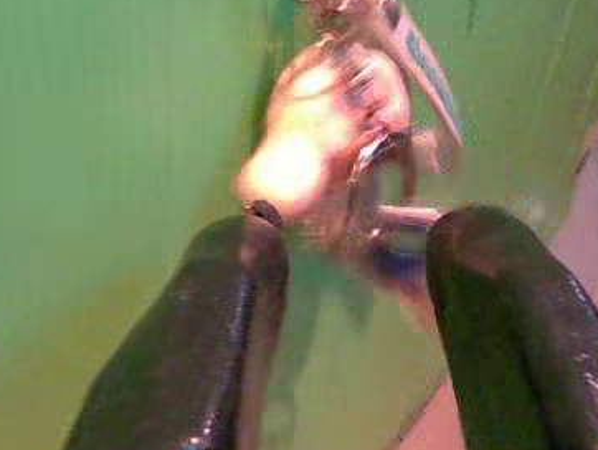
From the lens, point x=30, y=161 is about 4.0 inches away.
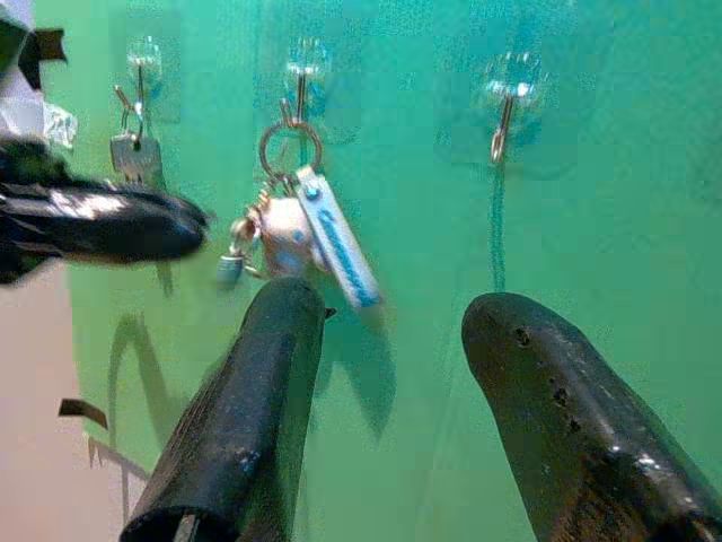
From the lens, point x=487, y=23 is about 6.2 inches away.
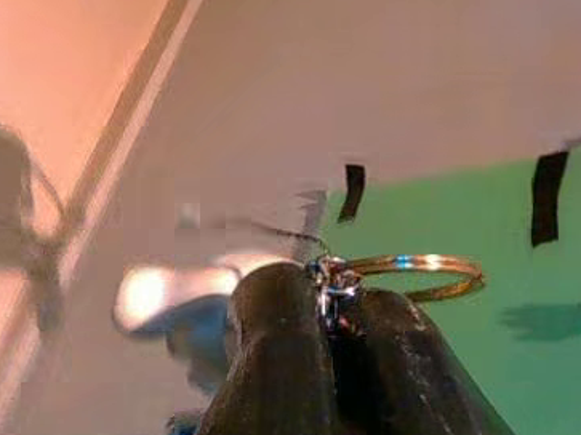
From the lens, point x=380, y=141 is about 19.7 inches away.
